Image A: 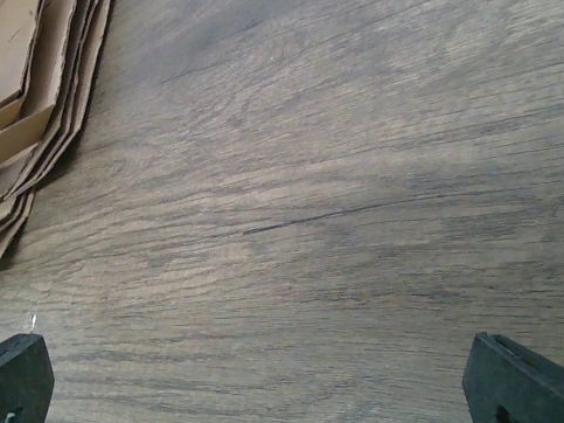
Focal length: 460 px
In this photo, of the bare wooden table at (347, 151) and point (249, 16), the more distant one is point (249, 16).
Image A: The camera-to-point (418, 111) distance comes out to 21.2 cm.
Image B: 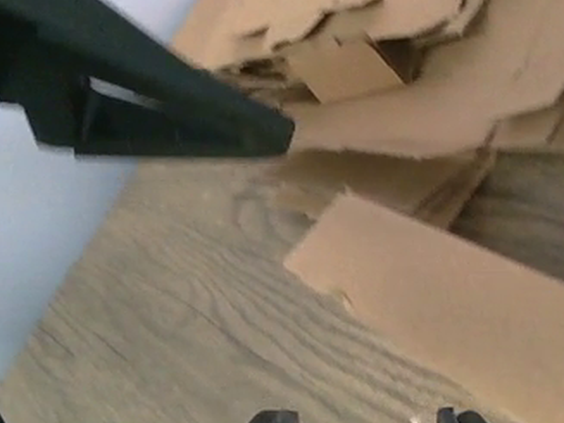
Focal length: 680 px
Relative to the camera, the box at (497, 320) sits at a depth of 24.4 cm.
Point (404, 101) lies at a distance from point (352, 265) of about 20.5 cm.
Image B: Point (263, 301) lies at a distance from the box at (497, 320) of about 27.0 cm.
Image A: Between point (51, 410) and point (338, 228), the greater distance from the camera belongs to point (51, 410).
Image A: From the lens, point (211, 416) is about 20.8 cm away.
